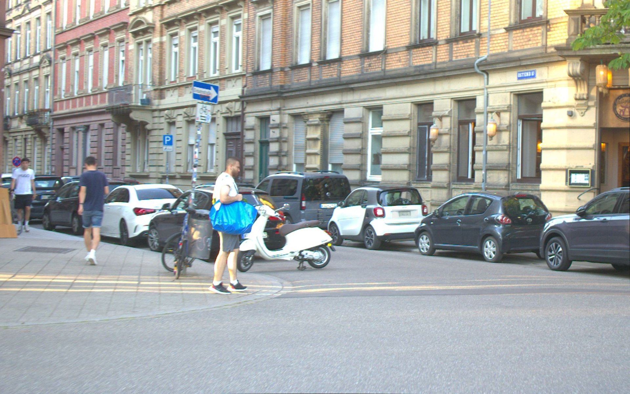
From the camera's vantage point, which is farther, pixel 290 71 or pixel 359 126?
pixel 290 71

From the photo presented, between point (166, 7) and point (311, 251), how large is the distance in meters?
33.2

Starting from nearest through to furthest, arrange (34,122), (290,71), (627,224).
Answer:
1. (627,224)
2. (290,71)
3. (34,122)

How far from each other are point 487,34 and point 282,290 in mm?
14927

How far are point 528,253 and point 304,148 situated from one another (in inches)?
658

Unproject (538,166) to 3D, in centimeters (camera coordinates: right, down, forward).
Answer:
(574, -67, 2853)

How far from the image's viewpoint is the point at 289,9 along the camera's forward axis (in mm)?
39461

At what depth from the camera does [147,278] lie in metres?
16.9

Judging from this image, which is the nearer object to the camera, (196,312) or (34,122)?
(196,312)

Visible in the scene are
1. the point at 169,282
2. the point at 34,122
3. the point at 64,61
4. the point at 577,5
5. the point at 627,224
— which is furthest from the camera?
the point at 34,122

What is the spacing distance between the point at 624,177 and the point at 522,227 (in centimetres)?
562

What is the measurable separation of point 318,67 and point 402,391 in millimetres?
30095

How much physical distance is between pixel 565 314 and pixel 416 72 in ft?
64.5

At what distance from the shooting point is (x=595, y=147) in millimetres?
25733

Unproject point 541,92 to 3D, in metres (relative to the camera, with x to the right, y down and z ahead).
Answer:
(5.53, -2.42, 27.23)

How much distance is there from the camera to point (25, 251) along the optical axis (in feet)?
67.2

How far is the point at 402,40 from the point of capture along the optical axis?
3312 centimetres

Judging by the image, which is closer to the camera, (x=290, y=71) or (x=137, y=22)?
(x=290, y=71)

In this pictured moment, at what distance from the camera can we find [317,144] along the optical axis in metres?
37.7

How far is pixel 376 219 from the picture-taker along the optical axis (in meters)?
27.0

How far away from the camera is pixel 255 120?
42016 millimetres

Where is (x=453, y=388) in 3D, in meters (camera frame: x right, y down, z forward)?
(1.02, 1.41, 8.12)

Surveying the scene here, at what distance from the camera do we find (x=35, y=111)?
71.1 m
